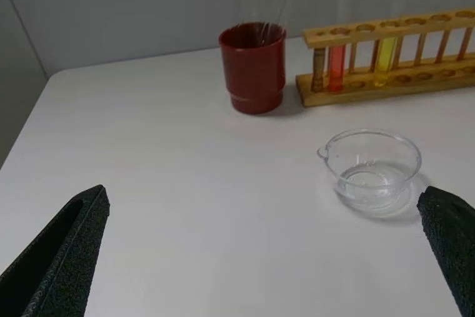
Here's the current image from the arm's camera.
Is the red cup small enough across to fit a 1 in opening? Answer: no
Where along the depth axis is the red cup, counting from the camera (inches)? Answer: 18
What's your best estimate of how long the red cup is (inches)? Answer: 5
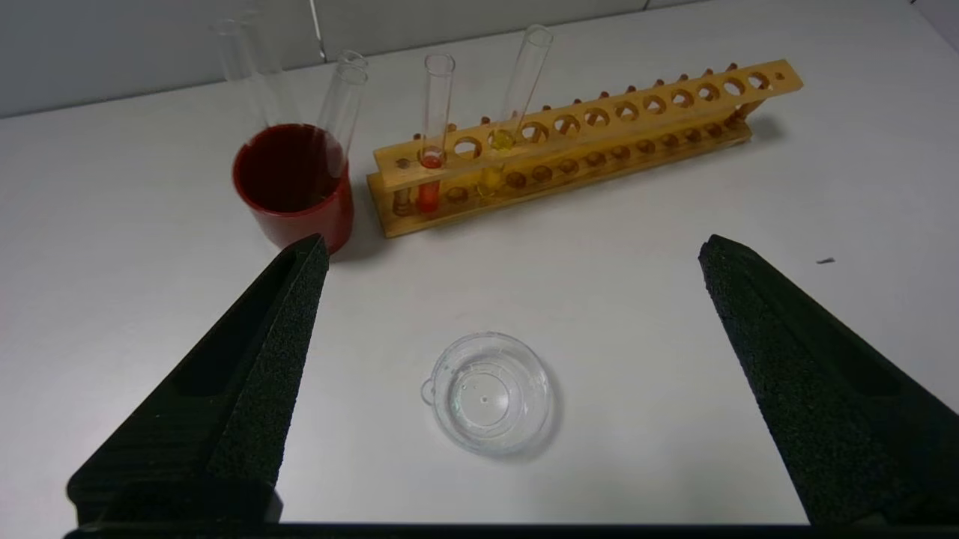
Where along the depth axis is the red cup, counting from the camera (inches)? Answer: 15
